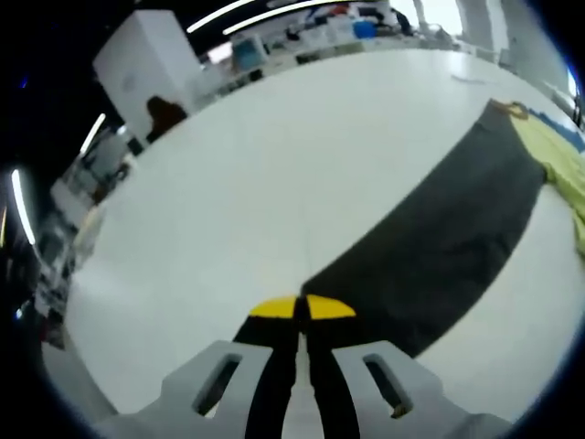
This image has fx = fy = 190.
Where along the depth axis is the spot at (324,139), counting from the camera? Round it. 23 centimetres
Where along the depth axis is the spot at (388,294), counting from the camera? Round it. 11 centimetres
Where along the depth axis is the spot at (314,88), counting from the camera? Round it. 40 centimetres
